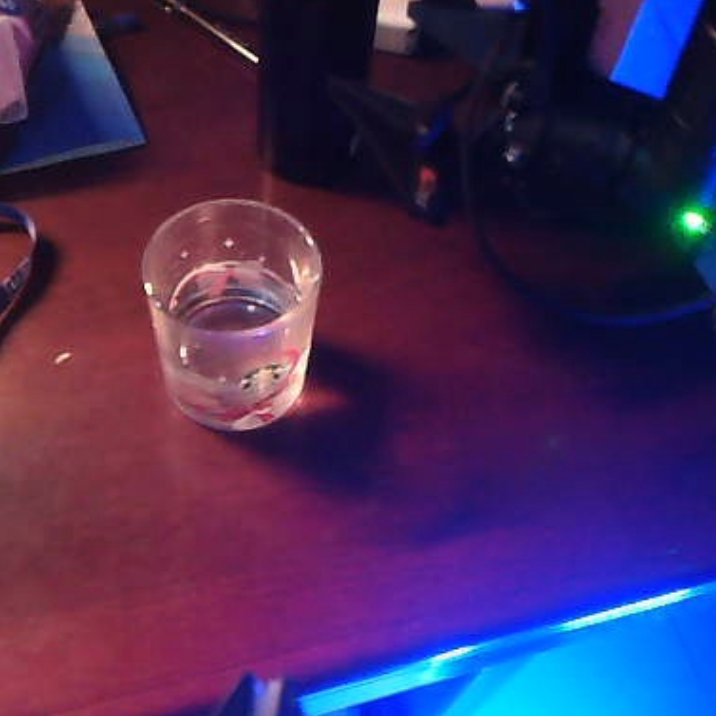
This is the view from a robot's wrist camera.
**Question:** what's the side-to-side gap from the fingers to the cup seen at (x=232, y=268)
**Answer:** 0.050 m left

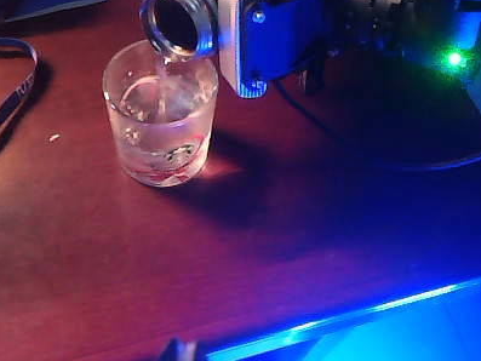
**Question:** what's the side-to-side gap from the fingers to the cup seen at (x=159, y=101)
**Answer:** 0.055 m left

